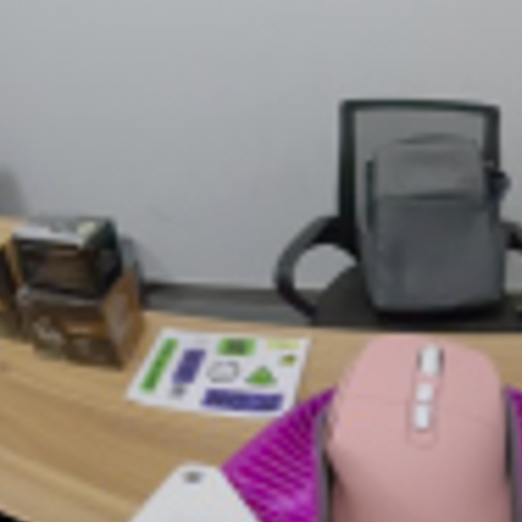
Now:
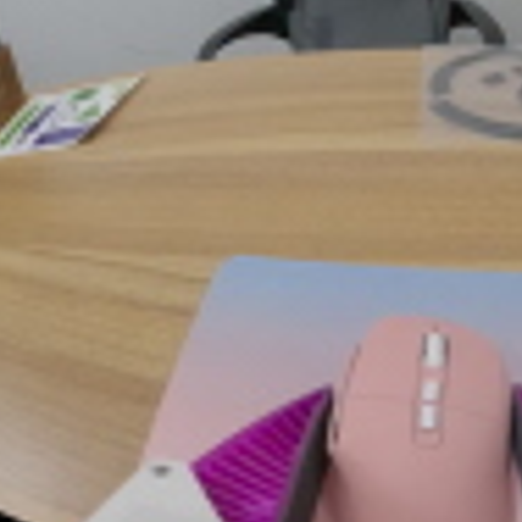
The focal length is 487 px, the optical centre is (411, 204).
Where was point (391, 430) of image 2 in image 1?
moved
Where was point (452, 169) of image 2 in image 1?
out of view
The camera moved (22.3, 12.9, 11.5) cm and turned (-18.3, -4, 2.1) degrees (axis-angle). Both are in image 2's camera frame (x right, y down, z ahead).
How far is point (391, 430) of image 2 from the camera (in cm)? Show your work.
In image 1: it moved, so can't triangulate
Estimated depth ≈ 14.7 cm
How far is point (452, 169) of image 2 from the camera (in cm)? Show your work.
In image 1: out of view, so can't triangulate
Estimated depth ≈ 33.5 cm
